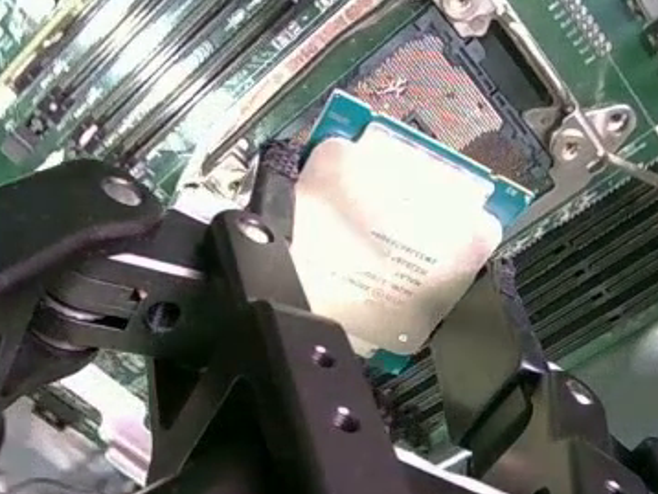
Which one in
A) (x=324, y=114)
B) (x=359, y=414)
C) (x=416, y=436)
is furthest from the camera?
(x=416, y=436)

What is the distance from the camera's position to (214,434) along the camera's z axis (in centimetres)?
9.2

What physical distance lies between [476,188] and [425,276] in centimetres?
2.1

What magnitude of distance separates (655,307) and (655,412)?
0.031m

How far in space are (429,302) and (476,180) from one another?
0.091ft

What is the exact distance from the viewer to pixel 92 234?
9.6 cm

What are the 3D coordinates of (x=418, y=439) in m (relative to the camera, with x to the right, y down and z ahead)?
(0.029, 0.063, 0.233)

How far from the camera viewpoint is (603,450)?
10.8 cm

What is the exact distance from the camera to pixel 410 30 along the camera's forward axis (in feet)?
0.560

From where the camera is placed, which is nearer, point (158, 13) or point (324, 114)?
point (324, 114)

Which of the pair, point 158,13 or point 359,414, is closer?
point 359,414

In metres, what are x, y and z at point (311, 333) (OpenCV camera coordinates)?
(-0.002, 0.011, 0.089)

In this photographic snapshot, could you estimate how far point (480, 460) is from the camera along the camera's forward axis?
0.123m

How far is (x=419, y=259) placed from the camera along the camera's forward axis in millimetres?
150

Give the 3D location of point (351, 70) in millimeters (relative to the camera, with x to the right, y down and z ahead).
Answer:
(5, -42, 176)

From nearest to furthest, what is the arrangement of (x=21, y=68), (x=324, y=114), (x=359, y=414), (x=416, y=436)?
(x=359, y=414) → (x=324, y=114) → (x=21, y=68) → (x=416, y=436)

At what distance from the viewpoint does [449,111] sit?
0.181 metres

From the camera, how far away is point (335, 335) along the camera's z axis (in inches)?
3.61

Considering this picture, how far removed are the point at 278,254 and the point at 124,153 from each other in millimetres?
91

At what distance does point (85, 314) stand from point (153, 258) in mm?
13

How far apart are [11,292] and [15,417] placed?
0.647ft

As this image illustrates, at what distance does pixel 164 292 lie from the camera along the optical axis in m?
0.105
